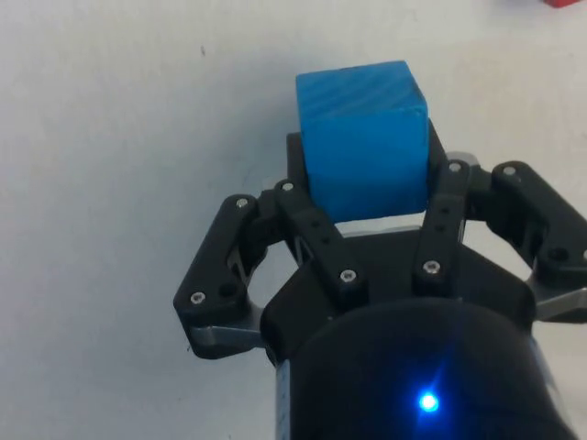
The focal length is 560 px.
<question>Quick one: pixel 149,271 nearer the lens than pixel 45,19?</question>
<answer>No.</answer>
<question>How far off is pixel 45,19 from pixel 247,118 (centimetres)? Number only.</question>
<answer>12.8</answer>
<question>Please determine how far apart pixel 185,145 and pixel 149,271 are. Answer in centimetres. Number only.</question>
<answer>11.2</answer>
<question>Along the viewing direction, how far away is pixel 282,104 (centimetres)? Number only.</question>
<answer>35.4</answer>
